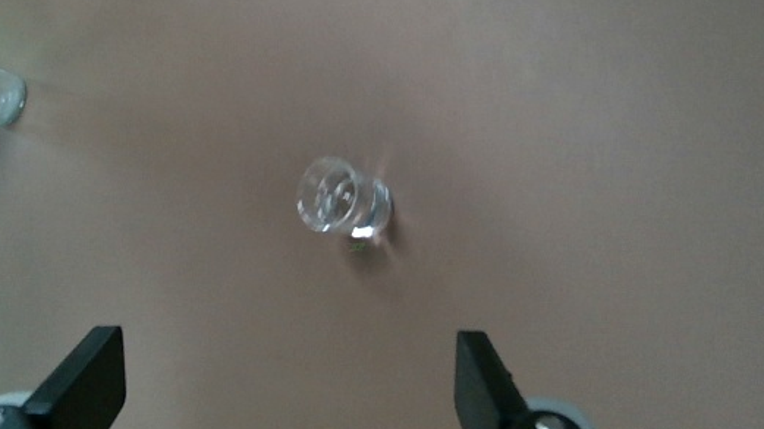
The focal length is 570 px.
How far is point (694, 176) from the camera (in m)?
0.33
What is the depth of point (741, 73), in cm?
32.7
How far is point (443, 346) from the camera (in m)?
0.37
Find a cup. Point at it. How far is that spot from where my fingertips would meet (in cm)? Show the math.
Where the fingertips would meet: at (294, 342), depth ≈ 16.4 cm
Cup: at (339, 199), depth ≈ 42.5 cm
Ahead = object depth - fingertip depth = 42.5 - 16.4 = 26.1 cm
Right of the fingertips ≈ 1.6 cm
Down from the fingertips ≈ -1.2 cm
Straight-line distance = √(ahead² + right² + down²) = √(26.1² + 1.6² + (-1.2)²) = 26.2 cm
